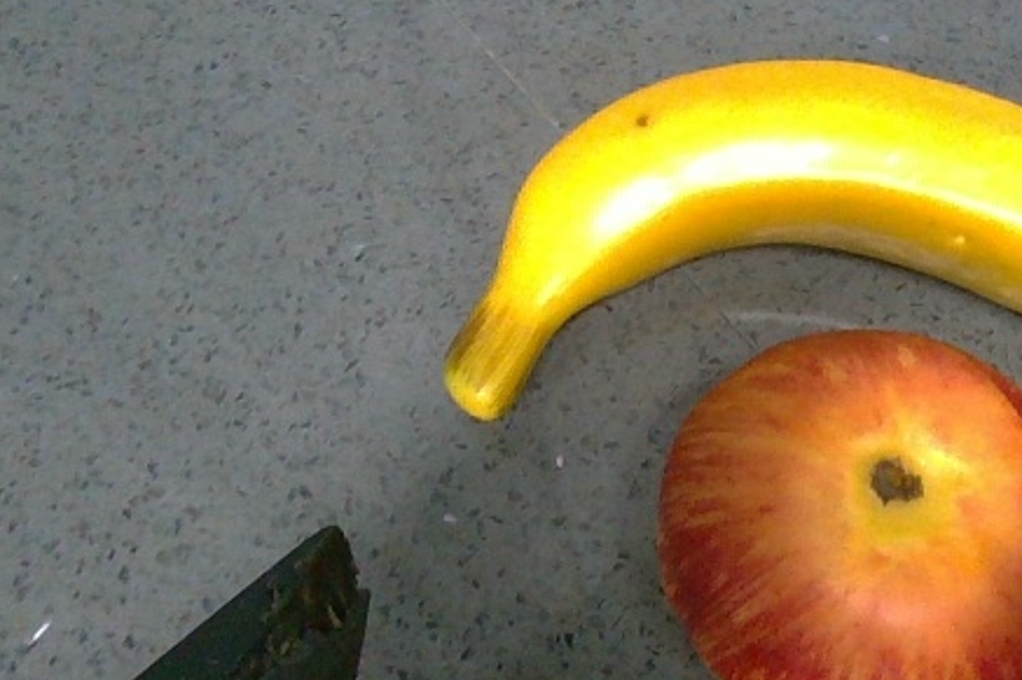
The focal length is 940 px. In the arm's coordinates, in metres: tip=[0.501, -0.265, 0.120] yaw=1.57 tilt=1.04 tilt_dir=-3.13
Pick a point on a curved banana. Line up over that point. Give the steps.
Curved banana: pixel (950, 181)
Spot straight below the gripper: (703, 630)
Gap right in the picture ≈ 0.054 m
Gap up in the picture ≈ 0.094 m
Picture right, in the arm's axes = (cos(yaw), sin(yaw)) = (cos(1.57), sin(1.57)) = (0.001, 1.000)
Picture up, in the arm's axes = (-sin(yaw), cos(yaw)) = (-1.000, 0.001)
Move = gap right * picture right + gap up * picture up = 0.054 * (0.001, 1.000) + 0.094 * (-1.000, 0.001) = (-0.094, 0.054) m
Target = tip + move = (0.501, -0.265) + (-0.094, 0.054) = (0.407, -0.211) m
Length of the move = sqrt((-0.094)^2 + 0.054^2) = 0.108 m
Lined up to begin with (within 0.02 m)? 0.108 >= 0.02, so no
